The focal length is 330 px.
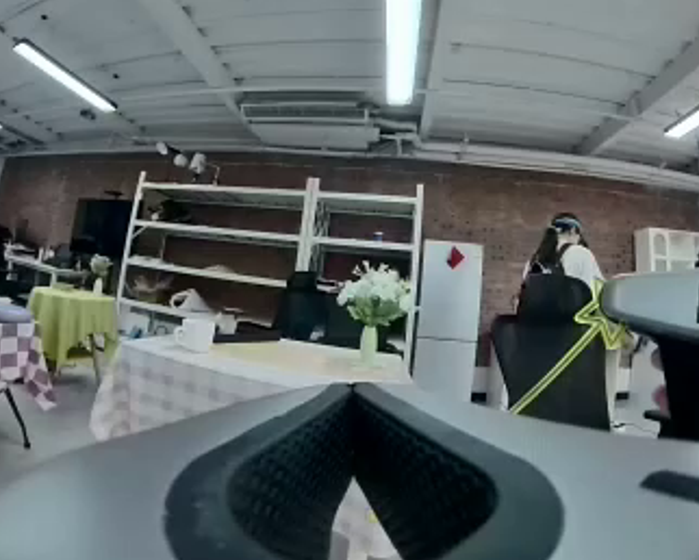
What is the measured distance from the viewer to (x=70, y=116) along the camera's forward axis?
326.9 cm

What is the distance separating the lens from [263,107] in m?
2.739

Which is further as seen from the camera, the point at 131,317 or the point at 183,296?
the point at 131,317

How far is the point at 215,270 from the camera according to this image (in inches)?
118.20

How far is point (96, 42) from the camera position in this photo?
6.520 ft

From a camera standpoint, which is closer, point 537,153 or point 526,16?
point 526,16

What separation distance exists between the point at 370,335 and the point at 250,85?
2719mm

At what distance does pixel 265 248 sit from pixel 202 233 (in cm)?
68.4

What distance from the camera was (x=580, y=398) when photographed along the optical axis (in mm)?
1058

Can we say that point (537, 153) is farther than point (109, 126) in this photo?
No

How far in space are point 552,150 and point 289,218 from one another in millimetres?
3198

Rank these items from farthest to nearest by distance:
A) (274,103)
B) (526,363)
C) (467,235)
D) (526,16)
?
(467,235) → (274,103) → (526,16) → (526,363)

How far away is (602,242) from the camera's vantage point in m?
3.126

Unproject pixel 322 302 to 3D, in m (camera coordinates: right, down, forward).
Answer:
(-0.200, 0.172, 2.434)

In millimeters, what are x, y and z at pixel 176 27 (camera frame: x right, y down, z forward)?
(-1254, -1766, 1749)

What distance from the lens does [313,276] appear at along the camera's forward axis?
7.975ft

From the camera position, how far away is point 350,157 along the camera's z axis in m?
3.443

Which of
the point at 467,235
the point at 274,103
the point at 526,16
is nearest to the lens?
the point at 526,16

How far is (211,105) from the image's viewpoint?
3123 millimetres

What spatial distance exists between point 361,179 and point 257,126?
1235mm

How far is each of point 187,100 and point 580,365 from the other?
13.158 feet

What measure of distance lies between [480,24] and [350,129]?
4.929 feet

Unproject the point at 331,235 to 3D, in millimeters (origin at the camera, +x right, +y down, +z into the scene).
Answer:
(-195, -467, 3427)
